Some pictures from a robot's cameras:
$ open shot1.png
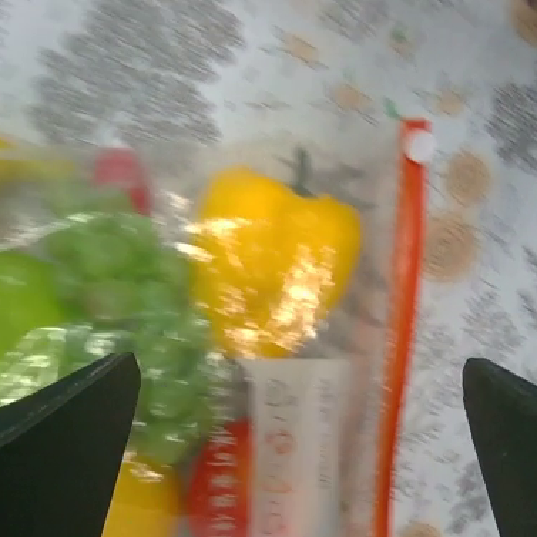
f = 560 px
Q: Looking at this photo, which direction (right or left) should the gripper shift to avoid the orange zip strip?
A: left
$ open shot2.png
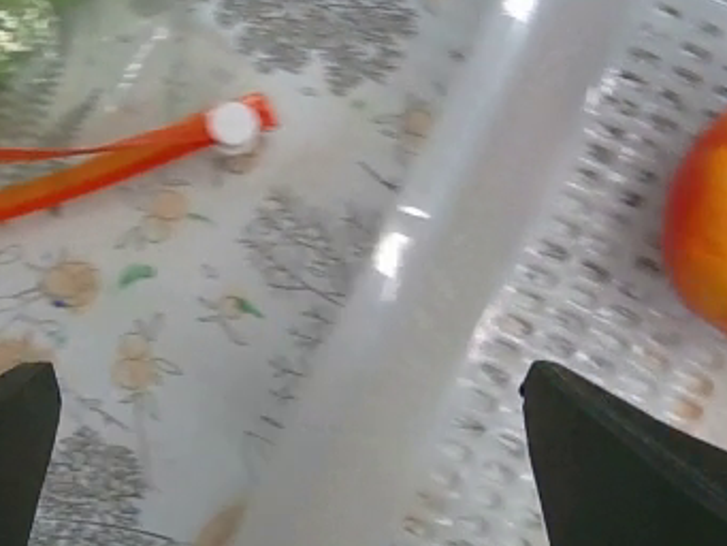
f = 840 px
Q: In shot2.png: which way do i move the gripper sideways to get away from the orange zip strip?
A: right
